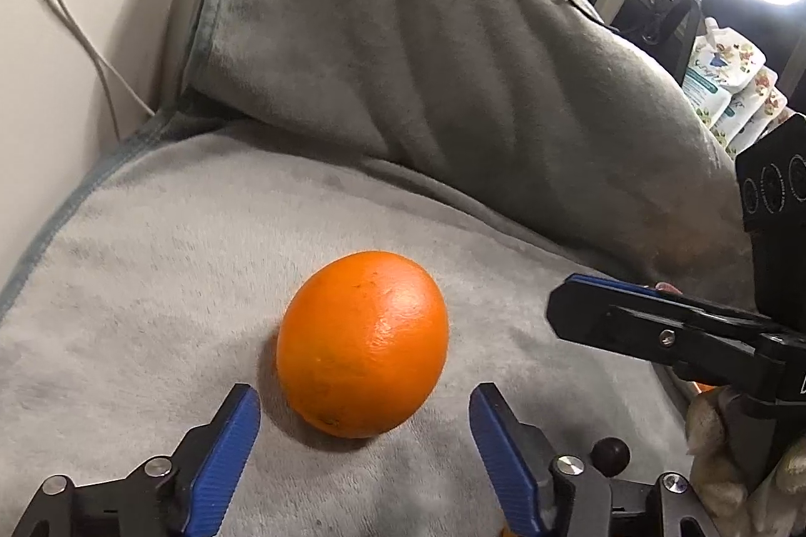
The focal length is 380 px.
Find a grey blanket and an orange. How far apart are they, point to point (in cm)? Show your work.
Grey blanket: at (123, 324), depth ≈ 13.8 cm
Orange: at (363, 343), depth ≈ 11.8 cm
Gap across the image ≈ 10.1 cm
Depth gap = 13.8 − 11.8 = 2.0 cm
Distance = √(gap across the image² + depth gap²) = √(10.1² + 2.0²) = 10.3 cm
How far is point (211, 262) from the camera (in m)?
0.177
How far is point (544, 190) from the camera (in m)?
0.284
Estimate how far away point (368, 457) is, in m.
0.145
